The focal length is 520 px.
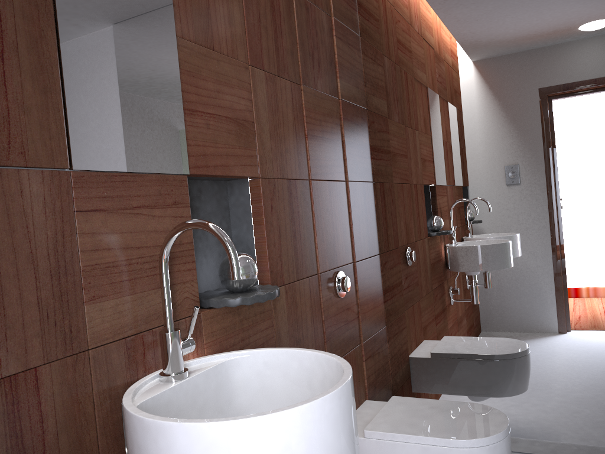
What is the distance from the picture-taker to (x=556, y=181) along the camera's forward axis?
6.47ft

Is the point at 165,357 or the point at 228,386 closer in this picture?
the point at 165,357

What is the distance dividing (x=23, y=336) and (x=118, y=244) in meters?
0.24

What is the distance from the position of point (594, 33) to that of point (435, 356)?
4.52 ft

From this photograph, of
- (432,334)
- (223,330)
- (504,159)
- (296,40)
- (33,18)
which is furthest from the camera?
(432,334)

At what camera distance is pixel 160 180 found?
1.12 meters

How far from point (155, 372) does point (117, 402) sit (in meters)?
0.10

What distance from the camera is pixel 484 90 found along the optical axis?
81.4 inches

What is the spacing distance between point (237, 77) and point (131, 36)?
15.4 inches

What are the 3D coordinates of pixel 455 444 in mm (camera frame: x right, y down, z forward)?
(464, 659, 1585)

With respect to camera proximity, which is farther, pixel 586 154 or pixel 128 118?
pixel 586 154

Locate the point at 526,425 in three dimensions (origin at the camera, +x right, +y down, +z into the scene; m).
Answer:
(0.89, 0.79, 2.08)

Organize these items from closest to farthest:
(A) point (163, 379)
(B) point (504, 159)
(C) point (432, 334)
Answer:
(A) point (163, 379)
(B) point (504, 159)
(C) point (432, 334)

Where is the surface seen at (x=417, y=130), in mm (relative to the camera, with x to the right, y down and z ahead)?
(482, -405, 2199)

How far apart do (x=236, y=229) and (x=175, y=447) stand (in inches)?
32.2

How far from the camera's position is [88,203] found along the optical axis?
95cm

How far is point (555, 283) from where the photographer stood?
1996mm

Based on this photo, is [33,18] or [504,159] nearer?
[33,18]

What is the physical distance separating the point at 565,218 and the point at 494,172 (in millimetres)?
309

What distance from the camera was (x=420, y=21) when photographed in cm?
216

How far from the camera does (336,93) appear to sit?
2.01 meters

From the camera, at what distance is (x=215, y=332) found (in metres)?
1.25

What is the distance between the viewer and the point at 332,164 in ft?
6.32
